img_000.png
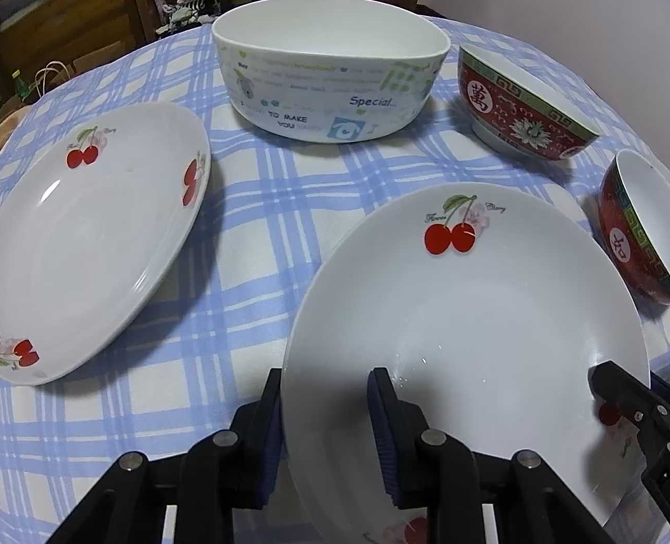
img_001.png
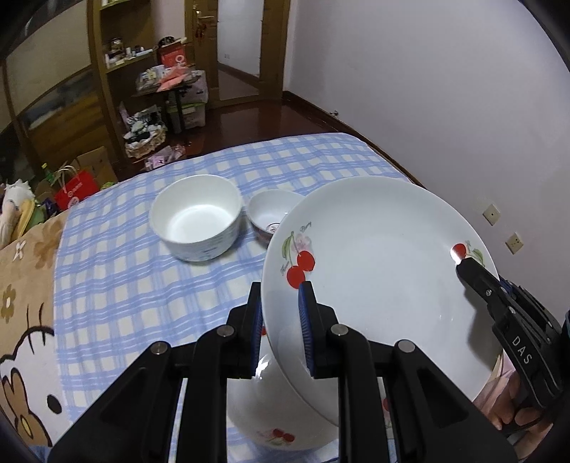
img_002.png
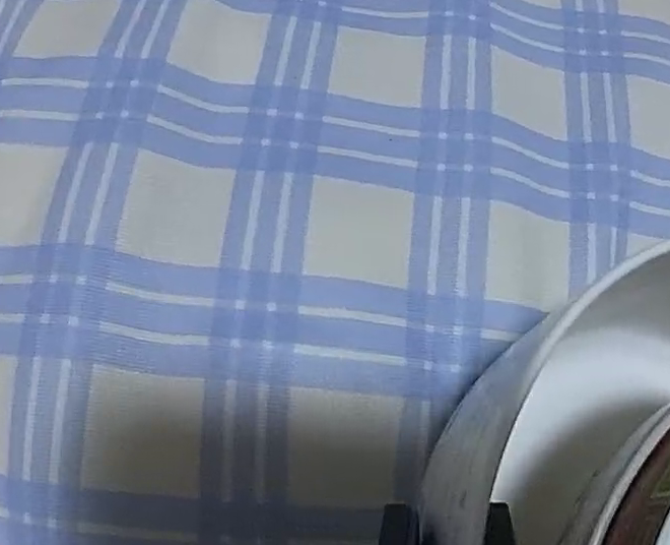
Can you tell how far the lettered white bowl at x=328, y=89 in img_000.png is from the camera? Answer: ~0.138 metres
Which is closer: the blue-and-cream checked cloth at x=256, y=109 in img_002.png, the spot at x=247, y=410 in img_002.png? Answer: The spot at x=247, y=410 in img_002.png
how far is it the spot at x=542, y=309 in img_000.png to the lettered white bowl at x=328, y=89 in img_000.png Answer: ~0.154 metres
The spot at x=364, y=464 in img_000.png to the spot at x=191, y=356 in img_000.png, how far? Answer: ~0.084 metres
